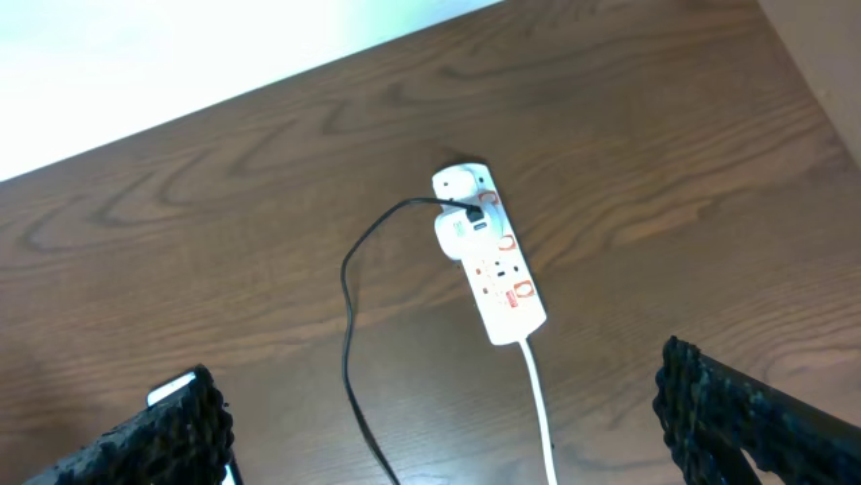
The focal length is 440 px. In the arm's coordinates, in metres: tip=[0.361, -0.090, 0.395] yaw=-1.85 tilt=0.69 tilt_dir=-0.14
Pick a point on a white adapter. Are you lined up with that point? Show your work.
White adapter: pixel (476, 236)
Where the gripper would land, going straight down: (469, 365)
Gap right in the picture ≈ 0.011 m
Gap up in the picture ≈ 0.130 m
Picture right, in the arm's axes = (cos(yaw), sin(yaw)) = (cos(-1.85), sin(-1.85)) = (-0.276, -0.961)
Picture up, in the arm's axes = (-sin(yaw), cos(yaw)) = (0.961, -0.276)
Move = gap right × picture right + gap up × picture up = 0.011 × (-0.276, -0.961) + 0.130 × (0.961, -0.276) = (0.122, -0.046) m
Goal = tip + move = (0.361, -0.090) + (0.122, -0.046) = (0.483, -0.136) m
Length of the move = √(0.122² + (-0.046)²) = 0.130 m
Lined up (within 0.02 m)? 0.130 ≥ 0.02, so no
